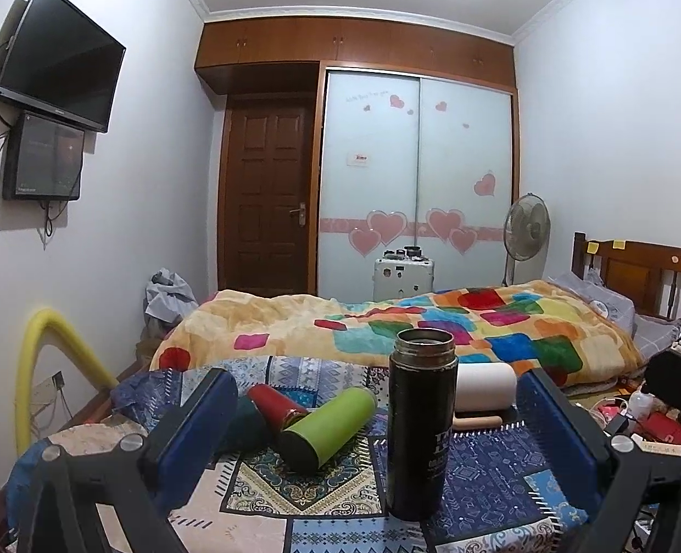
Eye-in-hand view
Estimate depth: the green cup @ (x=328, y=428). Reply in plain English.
The green cup @ (x=328, y=428) lies at roughly 15.7 inches from the camera.

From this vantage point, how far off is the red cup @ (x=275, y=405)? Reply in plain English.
From where the picture was taken, the red cup @ (x=275, y=405) is about 18.1 inches away.

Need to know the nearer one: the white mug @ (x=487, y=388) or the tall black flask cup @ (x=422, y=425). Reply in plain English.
Between the white mug @ (x=487, y=388) and the tall black flask cup @ (x=422, y=425), the lens is nearest to the tall black flask cup.

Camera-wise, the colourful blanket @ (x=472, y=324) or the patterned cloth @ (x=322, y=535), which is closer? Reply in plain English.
In the comparison between the colourful blanket @ (x=472, y=324) and the patterned cloth @ (x=322, y=535), the closer to the camera is the patterned cloth.

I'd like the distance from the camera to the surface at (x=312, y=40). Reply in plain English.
The camera depth at the surface at (x=312, y=40) is 82.3 inches.

